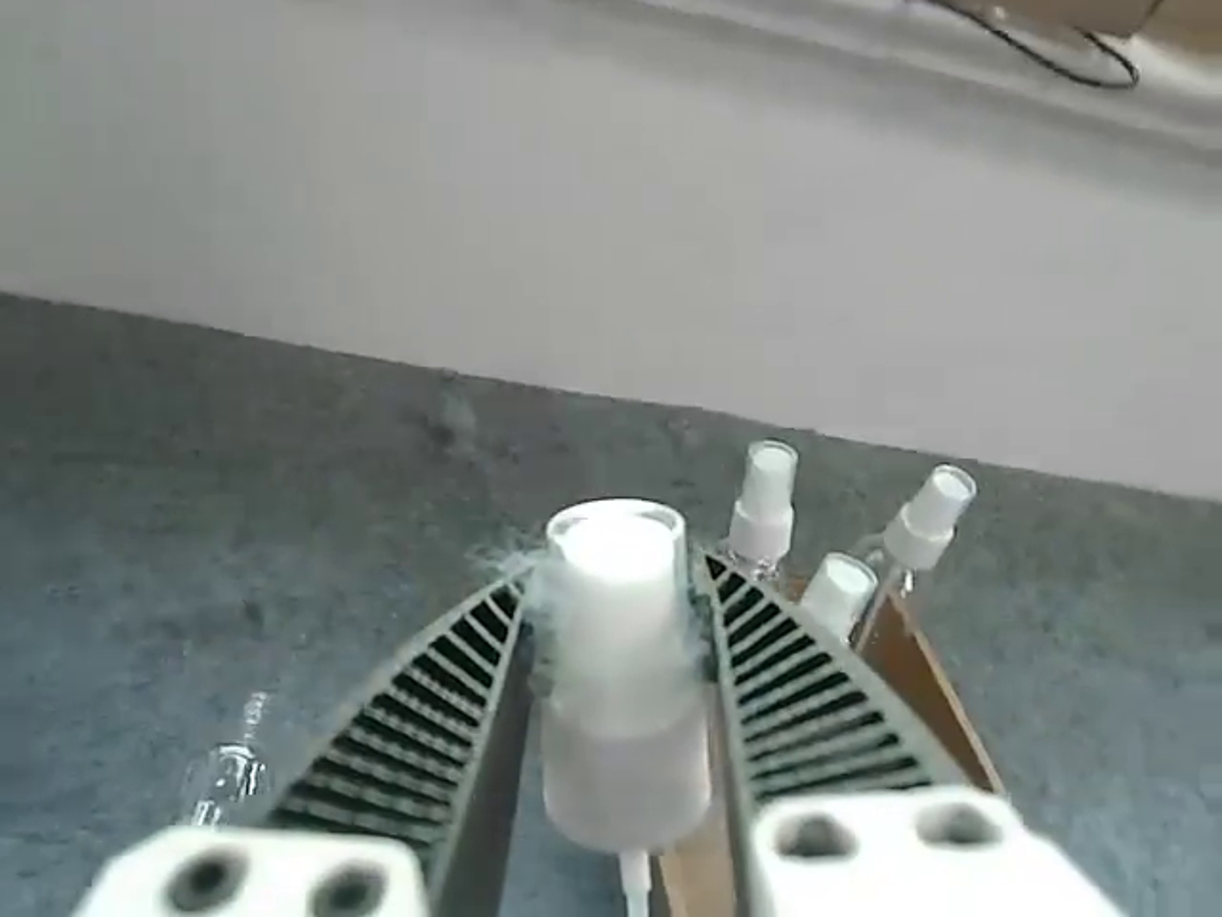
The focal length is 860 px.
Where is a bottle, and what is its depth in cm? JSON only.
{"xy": [760, 524], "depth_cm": 31.6}
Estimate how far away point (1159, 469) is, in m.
0.61
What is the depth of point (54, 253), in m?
0.48
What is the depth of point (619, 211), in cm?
47.2
